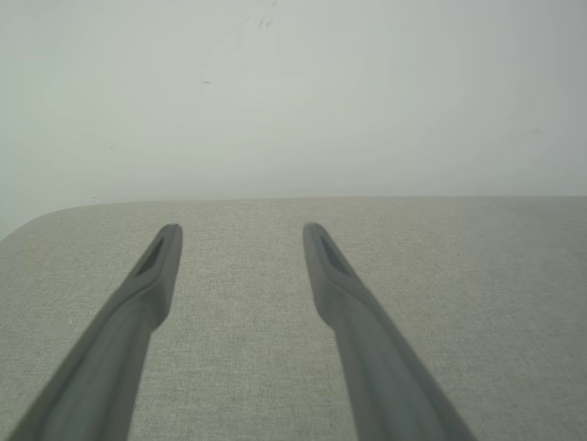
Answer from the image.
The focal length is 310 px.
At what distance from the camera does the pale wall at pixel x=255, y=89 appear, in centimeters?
55.4 centimeters
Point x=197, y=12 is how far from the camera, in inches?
19.1 inches
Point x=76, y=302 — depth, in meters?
0.265 meters
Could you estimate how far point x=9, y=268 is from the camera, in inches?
12.2 inches
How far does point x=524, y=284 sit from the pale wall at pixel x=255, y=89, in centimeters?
48.4 centimeters
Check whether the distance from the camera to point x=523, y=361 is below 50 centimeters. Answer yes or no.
Yes
